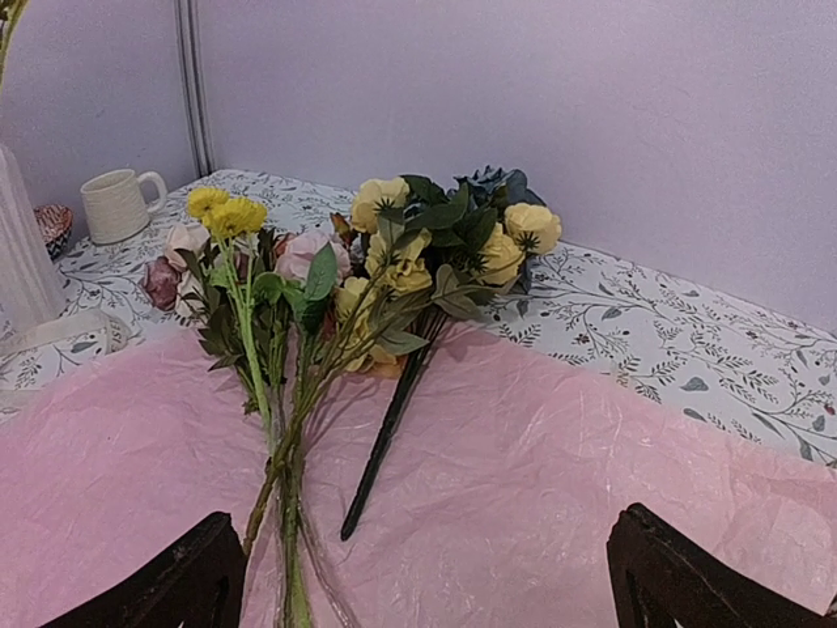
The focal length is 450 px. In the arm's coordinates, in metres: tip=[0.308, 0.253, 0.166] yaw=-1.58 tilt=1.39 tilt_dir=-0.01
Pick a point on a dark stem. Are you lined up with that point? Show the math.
Dark stem: pixel (432, 321)
Where the gripper would land, going straight down: below the image
Gap right in the image: about 0.011 m
Gap up in the image: about 0.259 m
Image right, in the arm's axes = (cos(yaw), sin(yaw)) = (cos(-1.58), sin(-1.58)) = (-0.009, -1.000)
Image up, in the arm's axes = (-sin(yaw), cos(yaw)) = (1.000, -0.009)
Move = gap right * image right + gap up * image up = 0.011 * (-0.009, -1.000) + 0.259 * (1.000, -0.009) = (0.259, -0.013) m
New position = tip + move = (0.308, 0.253) + (0.259, -0.013) = (0.567, 0.240) m
Length of the move = sqrt(0.259^2 + (-0.013)^2) = 0.259 m
Lined up (within 0.02 m)? 0.259 >= 0.02, so no
